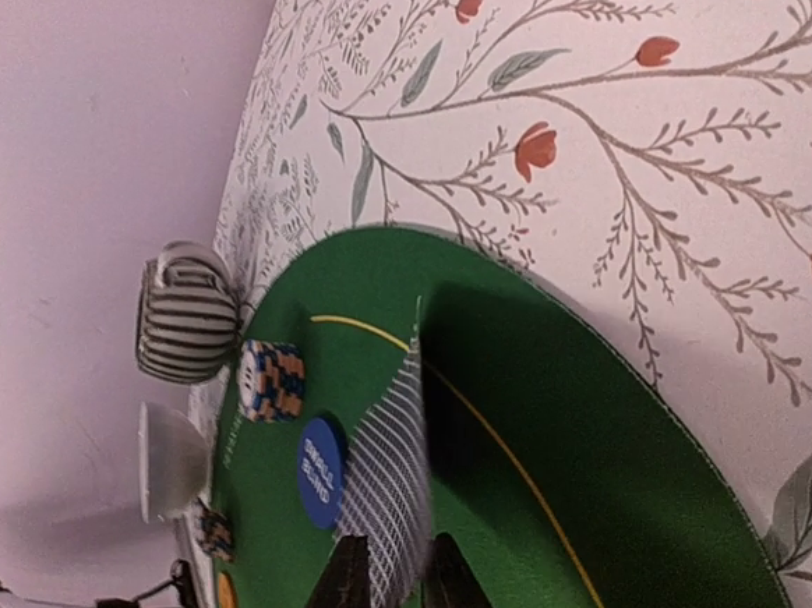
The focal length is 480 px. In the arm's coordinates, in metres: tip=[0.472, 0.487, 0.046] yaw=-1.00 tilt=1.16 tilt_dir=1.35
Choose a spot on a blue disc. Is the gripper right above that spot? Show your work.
Blue disc: pixel (320, 452)
Going straight down, the gripper lands at: (498, 532)
Error right in the picture: about -0.099 m
Error up in the picture: about 0.020 m
Picture right, in the arm's axes = (cos(yaw), sin(yaw)) = (cos(-1.00), sin(-1.00)) = (0.540, -0.841)
Picture up, in the arm's axes = (-sin(yaw), cos(yaw)) = (0.841, 0.540)
Move = error right * picture right + error up * picture up = -0.099 * (0.540, -0.841) + 0.020 * (0.841, 0.540) = (-0.037, 0.094) m
Goal = tip + move = (0.472, 0.487) + (-0.037, 0.094) = (0.435, 0.581) m
Length of the move = sqrt((-0.037)^2 + 0.094^2) = 0.101 m
Lined up (within 0.02 m)? 0.101 >= 0.02, so no
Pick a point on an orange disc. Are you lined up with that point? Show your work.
Orange disc: pixel (226, 594)
Going straight down, the gripper lands at: (498, 532)
Error right in the picture: about -0.307 m
Error up in the picture: about -0.110 m
Picture right, in the arm's axes = (cos(yaw), sin(yaw)) = (cos(-1.00), sin(-1.00)) = (0.540, -0.841)
Picture up, in the arm's axes = (-sin(yaw), cos(yaw)) = (0.841, 0.540)
Move = error right * picture right + error up * picture up = -0.307 * (0.540, -0.841) + (-0.110) * (0.841, 0.540) = (-0.258, 0.199) m
Goal = tip + move = (0.472, 0.487) + (-0.258, 0.199) = (0.214, 0.686) m
Length of the move = sqrt((-0.258)^2 + 0.199^2) = 0.326 m
Lined up (within 0.02 m)? 0.326 >= 0.02, so no
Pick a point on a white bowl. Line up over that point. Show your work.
White bowl: pixel (173, 451)
Going straight down, the gripper lands at: (498, 532)
Error right in the picture: about -0.346 m
Error up in the picture: about 0.012 m
Picture right, in the arm's axes = (cos(yaw), sin(yaw)) = (cos(-1.00), sin(-1.00)) = (0.540, -0.841)
Picture up, in the arm's axes = (-sin(yaw), cos(yaw)) = (0.841, 0.540)
Move = error right * picture right + error up * picture up = -0.346 * (0.540, -0.841) + 0.012 * (0.841, 0.540) = (-0.177, 0.297) m
Goal = tip + move = (0.472, 0.487) + (-0.177, 0.297) = (0.295, 0.784) m
Length of the move = sqrt((-0.177)^2 + 0.297^2) = 0.346 m
Lined up before the move (within 0.02 m)? 0.346 >= 0.02, so no
